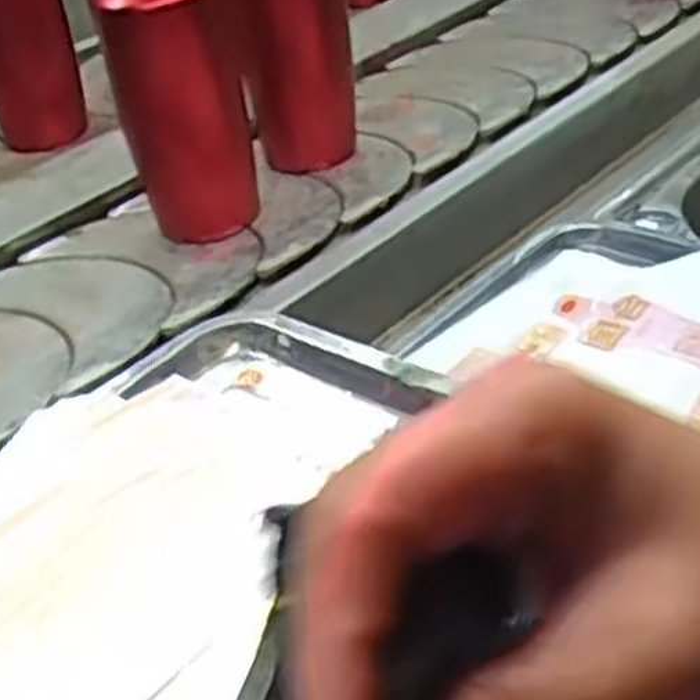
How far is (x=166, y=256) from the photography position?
0.730 metres

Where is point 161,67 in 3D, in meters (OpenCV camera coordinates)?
(-0.125, -0.187, 0.700)

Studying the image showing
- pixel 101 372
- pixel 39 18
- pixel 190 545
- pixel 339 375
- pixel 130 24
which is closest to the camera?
pixel 190 545

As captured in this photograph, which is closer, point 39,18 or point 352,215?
point 352,215

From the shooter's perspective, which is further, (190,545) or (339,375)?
(339,375)

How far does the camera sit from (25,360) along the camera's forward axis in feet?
2.118

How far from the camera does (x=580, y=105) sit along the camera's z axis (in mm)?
800

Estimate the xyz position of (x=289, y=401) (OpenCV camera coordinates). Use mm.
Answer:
(-30, 25, 534)

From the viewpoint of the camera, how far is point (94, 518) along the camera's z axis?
1.582 feet

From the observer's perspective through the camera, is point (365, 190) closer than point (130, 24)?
No

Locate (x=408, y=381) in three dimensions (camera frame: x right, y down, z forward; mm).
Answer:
(28, 14, 506)

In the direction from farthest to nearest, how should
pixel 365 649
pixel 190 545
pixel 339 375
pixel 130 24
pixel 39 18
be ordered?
1. pixel 39 18
2. pixel 130 24
3. pixel 339 375
4. pixel 190 545
5. pixel 365 649

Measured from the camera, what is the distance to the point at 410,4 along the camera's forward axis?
1.096 metres

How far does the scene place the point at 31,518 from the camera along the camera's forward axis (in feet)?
1.574

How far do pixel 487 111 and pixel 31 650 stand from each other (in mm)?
582

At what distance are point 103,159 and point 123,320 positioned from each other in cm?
24.9

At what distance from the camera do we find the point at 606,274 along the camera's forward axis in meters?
0.673

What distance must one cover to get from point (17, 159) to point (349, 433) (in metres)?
0.544

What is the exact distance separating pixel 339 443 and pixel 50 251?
0.346 metres

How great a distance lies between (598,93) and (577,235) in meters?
0.183

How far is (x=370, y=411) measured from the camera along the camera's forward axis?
1.676 feet

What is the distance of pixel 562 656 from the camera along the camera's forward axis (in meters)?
0.190

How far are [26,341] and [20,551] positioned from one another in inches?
8.83
